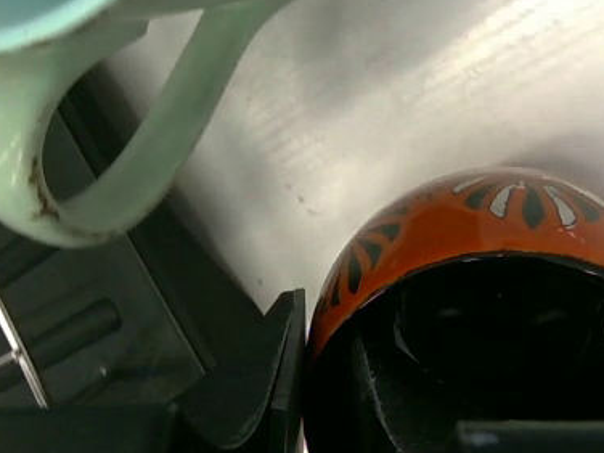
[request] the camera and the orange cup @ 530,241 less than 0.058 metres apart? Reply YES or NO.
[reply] NO.
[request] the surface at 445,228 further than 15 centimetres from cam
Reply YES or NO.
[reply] NO.
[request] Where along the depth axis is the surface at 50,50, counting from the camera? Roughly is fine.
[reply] 10 centimetres.
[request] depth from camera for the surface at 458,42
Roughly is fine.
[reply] 16 centimetres.
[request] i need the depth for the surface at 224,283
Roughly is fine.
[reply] 20 centimetres.
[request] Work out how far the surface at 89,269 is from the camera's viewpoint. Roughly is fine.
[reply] 19 centimetres.
